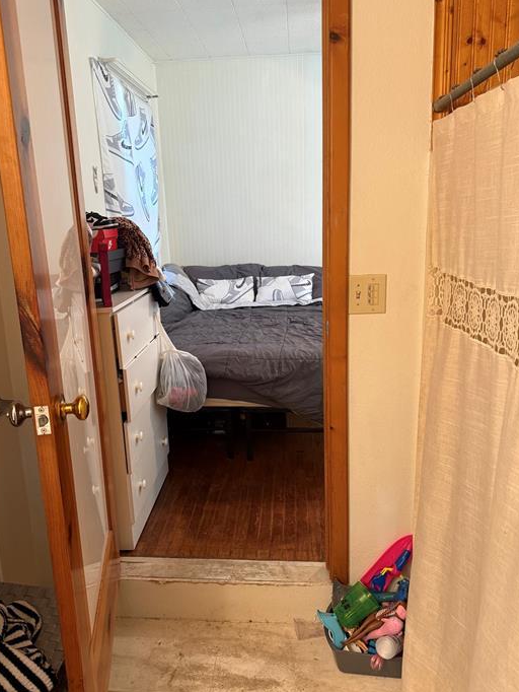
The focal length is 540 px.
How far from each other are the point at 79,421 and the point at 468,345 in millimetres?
933

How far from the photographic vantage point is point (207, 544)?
2141 millimetres

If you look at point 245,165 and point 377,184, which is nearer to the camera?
point 377,184

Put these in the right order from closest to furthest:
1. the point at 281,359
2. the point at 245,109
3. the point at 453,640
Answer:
the point at 453,640
the point at 281,359
the point at 245,109

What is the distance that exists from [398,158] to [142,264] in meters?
1.12

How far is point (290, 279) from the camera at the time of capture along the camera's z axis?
4296mm

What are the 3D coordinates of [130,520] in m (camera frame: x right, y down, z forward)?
(-0.49, 0.65, 2.03)

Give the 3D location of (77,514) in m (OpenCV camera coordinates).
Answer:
(-0.39, 0.36, 1.16)

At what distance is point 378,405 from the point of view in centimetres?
164

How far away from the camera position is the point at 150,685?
157cm

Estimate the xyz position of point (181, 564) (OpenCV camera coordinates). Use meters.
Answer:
(-0.27, 0.76, 1.89)

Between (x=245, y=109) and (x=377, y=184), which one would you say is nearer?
(x=377, y=184)

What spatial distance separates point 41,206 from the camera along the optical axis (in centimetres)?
104

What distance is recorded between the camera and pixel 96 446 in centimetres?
160

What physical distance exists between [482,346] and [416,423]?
23.8 inches

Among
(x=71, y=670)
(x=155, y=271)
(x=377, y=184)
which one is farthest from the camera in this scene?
(x=155, y=271)

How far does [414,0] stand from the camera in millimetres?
1394

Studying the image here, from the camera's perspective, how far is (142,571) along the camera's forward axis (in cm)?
186

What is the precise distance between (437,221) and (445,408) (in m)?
0.49

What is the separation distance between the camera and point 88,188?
290 cm

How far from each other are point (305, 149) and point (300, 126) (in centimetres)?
19

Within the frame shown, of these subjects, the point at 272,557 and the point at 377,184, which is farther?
the point at 272,557

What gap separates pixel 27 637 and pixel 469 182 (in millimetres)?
1375
